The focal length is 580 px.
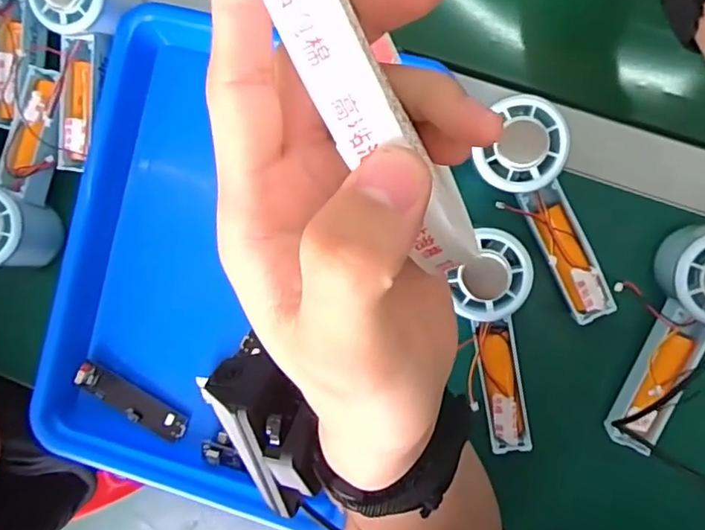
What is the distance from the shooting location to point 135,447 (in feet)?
1.447

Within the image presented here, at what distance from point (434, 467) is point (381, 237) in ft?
0.448

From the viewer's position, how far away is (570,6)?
42.8 centimetres

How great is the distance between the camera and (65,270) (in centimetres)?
42.3

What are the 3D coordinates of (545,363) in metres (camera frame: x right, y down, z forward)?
(0.132, 0.067, 0.396)

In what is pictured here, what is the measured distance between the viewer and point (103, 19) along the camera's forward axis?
413 mm

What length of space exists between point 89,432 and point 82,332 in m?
0.076

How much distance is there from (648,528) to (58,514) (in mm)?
586

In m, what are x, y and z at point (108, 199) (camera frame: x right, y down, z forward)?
(-0.182, -0.049, 0.436)

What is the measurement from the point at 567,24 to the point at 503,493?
348 millimetres

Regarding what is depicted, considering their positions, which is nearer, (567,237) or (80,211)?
(567,237)

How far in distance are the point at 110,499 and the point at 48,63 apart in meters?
0.706

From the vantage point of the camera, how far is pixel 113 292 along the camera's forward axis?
1.506ft

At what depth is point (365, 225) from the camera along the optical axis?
0.413 feet

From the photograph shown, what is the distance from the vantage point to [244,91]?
0.512 feet

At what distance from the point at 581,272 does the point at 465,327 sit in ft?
0.272

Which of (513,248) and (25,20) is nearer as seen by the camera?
(513,248)

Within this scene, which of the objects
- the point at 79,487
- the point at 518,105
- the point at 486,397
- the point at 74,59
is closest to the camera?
the point at 518,105

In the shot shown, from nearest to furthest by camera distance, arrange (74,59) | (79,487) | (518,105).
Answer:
(518,105), (74,59), (79,487)

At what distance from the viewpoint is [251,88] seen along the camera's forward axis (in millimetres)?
157

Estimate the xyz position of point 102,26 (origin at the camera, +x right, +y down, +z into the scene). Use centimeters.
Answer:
(-17.8, -17.0, 41.6)

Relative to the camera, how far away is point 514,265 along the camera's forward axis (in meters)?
0.356

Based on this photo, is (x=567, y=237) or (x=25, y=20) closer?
(x=567, y=237)
